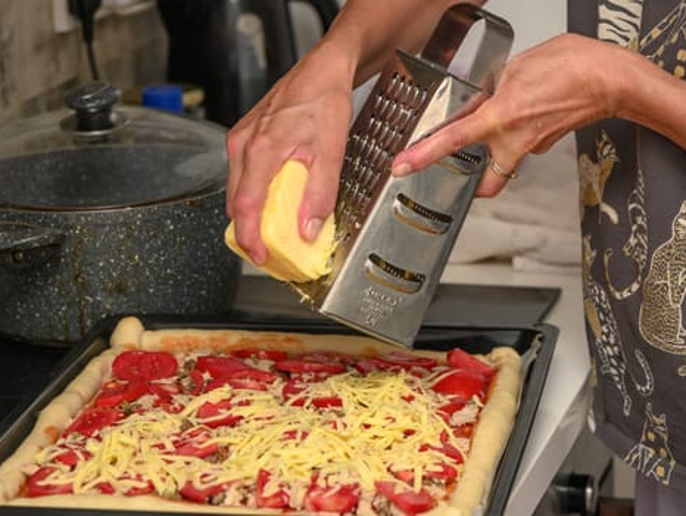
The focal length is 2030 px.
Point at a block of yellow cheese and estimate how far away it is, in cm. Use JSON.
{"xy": [287, 230], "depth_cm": 166.1}
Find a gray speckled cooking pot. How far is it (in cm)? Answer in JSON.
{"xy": [92, 226], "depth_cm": 193.9}
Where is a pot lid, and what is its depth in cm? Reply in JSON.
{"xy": [93, 157], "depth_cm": 207.1}
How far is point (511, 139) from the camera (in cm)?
166.6
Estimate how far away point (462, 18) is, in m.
1.684
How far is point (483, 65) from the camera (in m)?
1.664
